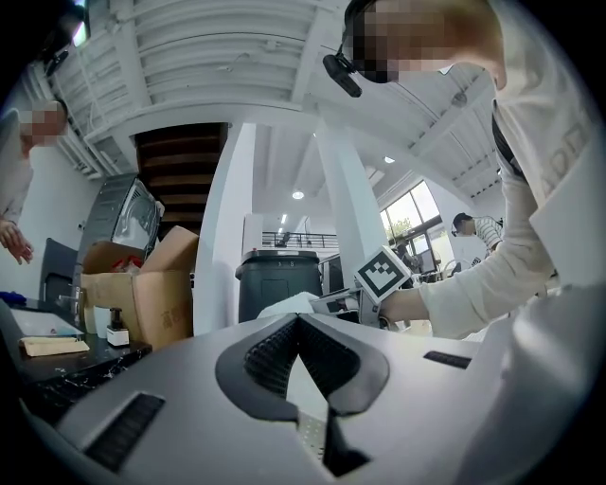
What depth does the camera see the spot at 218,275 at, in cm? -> Depth: 78.5 centimetres.
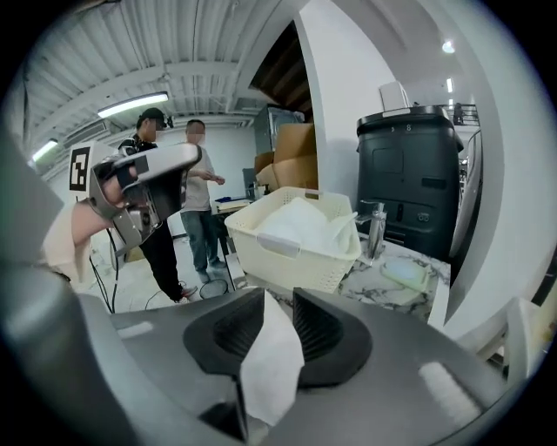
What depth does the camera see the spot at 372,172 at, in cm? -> Depth: 59.8 centimetres.
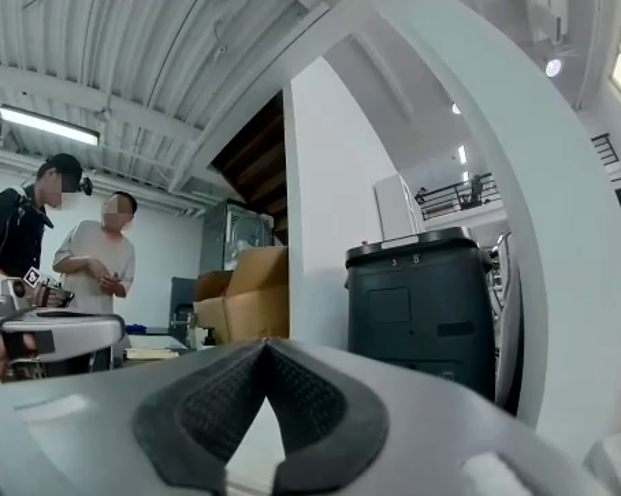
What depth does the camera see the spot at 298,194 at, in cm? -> Depth: 105.1 centimetres.
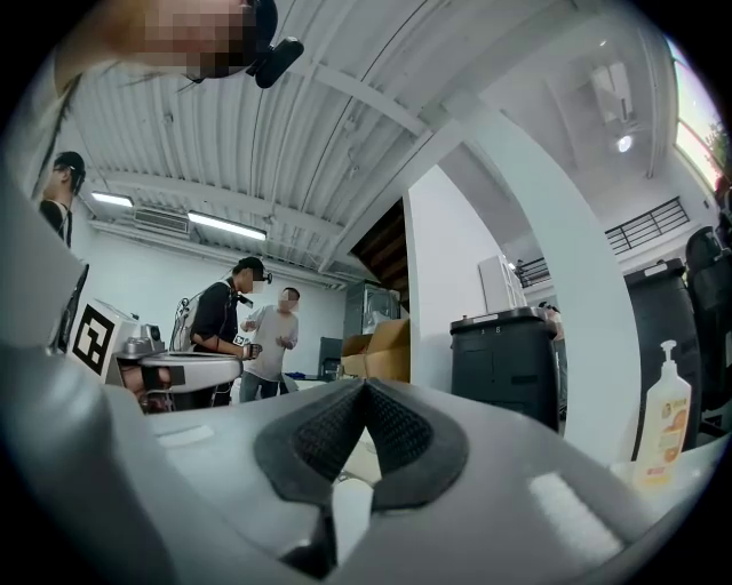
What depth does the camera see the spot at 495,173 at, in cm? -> Depth: 335.2 centimetres.
